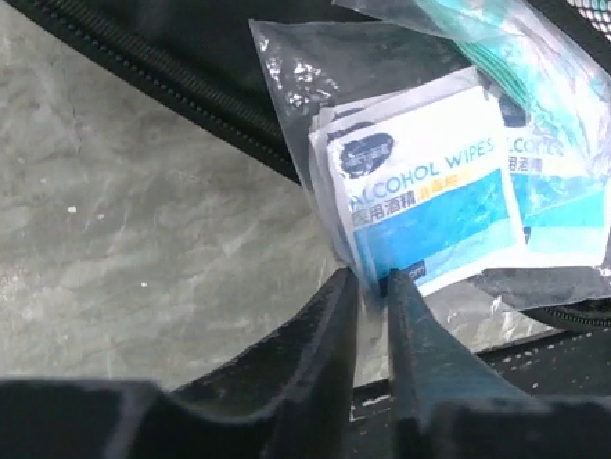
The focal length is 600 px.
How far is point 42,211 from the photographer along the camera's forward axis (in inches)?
9.94

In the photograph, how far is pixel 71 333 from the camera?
0.27 m

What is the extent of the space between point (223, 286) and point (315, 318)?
0.19 meters

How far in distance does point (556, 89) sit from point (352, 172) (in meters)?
0.06

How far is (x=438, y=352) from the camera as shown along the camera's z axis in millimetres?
89

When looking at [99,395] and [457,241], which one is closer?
[99,395]

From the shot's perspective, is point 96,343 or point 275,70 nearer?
point 275,70

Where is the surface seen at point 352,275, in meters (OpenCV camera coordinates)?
(0.011, 0.010, 0.135)

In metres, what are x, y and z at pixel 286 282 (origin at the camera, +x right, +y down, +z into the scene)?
(-0.008, 0.026, 0.306)

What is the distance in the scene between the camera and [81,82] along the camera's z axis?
0.25 m

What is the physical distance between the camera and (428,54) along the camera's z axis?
0.488 feet

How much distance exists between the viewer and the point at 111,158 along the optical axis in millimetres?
257

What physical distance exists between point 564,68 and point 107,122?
17.9 centimetres

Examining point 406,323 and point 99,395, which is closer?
point 99,395

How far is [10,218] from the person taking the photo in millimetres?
249

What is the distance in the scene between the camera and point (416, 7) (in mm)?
146

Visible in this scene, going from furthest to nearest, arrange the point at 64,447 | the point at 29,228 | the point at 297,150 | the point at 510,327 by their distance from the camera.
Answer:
the point at 510,327
the point at 29,228
the point at 297,150
the point at 64,447

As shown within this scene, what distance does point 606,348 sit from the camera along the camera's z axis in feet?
1.43

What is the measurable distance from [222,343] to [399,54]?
0.633 ft

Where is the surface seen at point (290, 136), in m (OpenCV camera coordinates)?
(-0.003, -0.021, 0.136)

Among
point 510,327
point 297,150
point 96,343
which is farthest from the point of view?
point 510,327

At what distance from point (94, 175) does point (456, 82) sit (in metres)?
0.17

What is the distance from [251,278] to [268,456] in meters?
0.25
